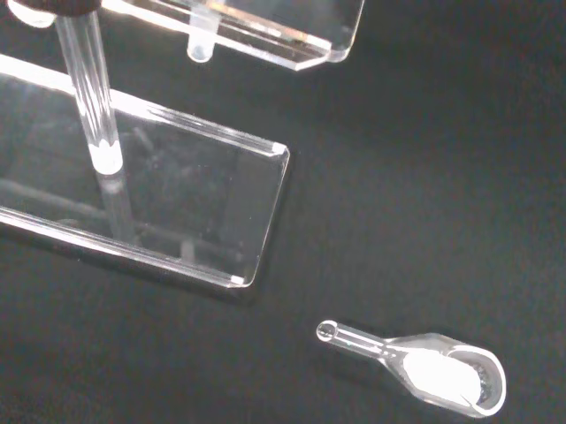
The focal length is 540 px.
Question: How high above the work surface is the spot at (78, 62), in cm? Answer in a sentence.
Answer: Measured up from the work surface, the spot at (78, 62) is at 9.9 centimeters.

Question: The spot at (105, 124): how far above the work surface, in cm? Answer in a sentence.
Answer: Relative to the work surface, the height of the spot at (105, 124) is 5.1 centimeters.

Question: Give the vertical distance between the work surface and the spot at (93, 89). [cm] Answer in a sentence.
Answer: Relative to the work surface, the height of the spot at (93, 89) is 8.0 centimeters.

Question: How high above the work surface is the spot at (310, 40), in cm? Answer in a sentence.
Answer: Relative to the work surface, the height of the spot at (310, 40) is 18.5 centimeters.

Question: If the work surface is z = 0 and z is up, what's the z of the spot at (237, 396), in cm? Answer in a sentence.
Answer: The spot at (237, 396) is 0.0 centimeters above the work surface.

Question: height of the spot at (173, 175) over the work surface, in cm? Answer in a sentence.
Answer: Relative to the work surface, the height of the spot at (173, 175) is 0.0 centimeters.

